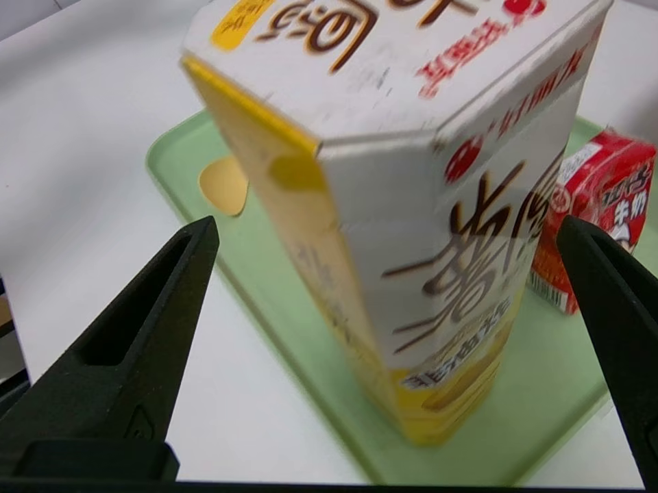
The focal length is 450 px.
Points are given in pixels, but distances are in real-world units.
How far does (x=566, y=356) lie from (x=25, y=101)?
23.78 inches

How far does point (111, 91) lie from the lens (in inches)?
19.77

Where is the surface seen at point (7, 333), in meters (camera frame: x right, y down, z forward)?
(-0.343, 0.093, 0.487)

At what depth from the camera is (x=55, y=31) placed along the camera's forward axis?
0.63 metres

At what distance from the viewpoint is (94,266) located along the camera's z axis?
35.3cm

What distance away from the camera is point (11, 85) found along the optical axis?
557 mm

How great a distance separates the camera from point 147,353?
0.08 meters

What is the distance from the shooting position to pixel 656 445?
79mm

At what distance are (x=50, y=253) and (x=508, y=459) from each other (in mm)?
369

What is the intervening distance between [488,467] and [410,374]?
0.12 m

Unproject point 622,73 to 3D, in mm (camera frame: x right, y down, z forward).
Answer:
(239, -141, 351)

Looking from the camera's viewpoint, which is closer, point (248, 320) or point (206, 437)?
point (206, 437)

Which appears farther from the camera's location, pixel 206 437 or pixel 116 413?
pixel 206 437

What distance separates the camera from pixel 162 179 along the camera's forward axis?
39.1 centimetres

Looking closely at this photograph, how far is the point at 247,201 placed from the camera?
355mm

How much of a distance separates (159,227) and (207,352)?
0.413ft

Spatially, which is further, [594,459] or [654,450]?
[594,459]

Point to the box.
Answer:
[385,137]
